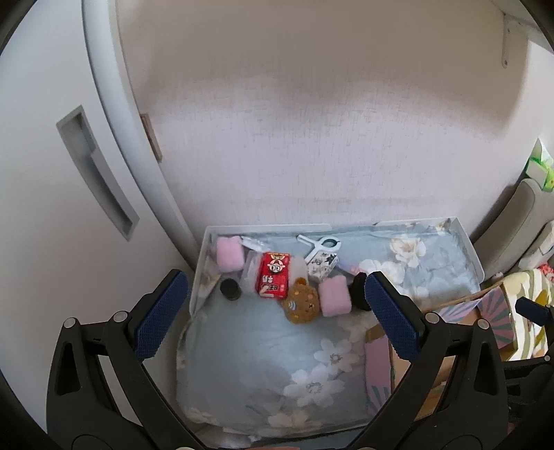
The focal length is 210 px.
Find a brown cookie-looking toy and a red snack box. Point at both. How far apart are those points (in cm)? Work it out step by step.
Brown cookie-looking toy: pixel (300, 301), depth ≈ 35.0 cm
Red snack box: pixel (273, 279), depth ≈ 39.3 cm
Offset across the image ≈ 5.6 cm
Depth offset = 39.3 − 35.0 = 4.3 cm
Total distance = √(offset across the image² + depth offset²) = √(5.6² + 4.3²) = 7.1 cm
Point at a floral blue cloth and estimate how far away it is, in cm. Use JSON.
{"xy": [250, 362], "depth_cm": 30.6}
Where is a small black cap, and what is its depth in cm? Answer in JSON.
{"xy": [230, 290], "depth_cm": 38.4}
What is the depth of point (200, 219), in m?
0.412
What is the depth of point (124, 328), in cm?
5.7
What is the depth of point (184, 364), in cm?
29.2
